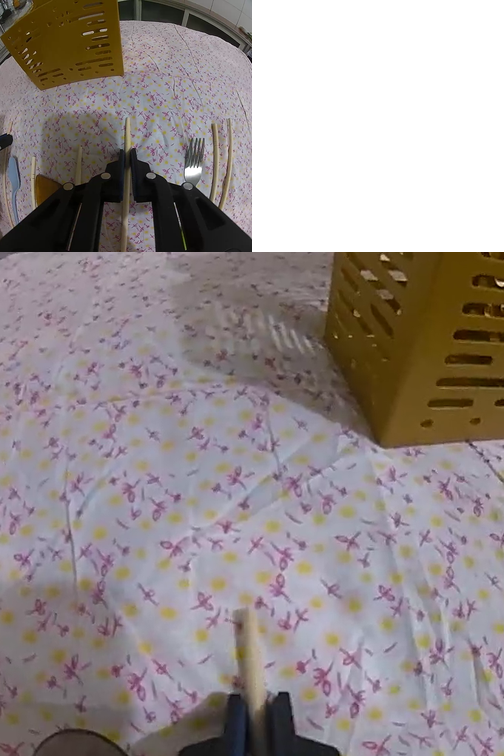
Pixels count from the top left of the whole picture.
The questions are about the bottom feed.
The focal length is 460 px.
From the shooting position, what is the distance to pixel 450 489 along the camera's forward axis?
0.156m

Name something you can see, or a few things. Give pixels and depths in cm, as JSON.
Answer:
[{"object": "flowered tabletop", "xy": [33, 487], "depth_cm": 15.6}]

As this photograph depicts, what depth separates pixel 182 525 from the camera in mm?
147

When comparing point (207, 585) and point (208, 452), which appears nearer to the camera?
point (207, 585)

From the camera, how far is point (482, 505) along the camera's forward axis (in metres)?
0.153

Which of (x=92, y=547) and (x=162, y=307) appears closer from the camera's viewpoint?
(x=92, y=547)

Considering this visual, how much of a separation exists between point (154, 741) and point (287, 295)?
210 millimetres

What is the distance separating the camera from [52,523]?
0.484ft

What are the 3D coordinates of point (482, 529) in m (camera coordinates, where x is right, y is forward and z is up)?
(0.082, 0.147, -0.006)

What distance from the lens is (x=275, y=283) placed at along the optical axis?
0.227 metres

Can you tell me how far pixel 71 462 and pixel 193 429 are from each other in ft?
0.155

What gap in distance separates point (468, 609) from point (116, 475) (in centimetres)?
12.7

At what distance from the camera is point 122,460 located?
16.1 centimetres

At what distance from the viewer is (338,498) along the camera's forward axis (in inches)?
6.02

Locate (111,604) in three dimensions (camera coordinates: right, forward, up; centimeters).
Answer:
(-4.3, 13.2, -3.0)

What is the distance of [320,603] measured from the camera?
0.435 feet

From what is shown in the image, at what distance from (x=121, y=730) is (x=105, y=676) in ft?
0.054

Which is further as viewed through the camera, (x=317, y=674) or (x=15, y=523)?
(x=15, y=523)
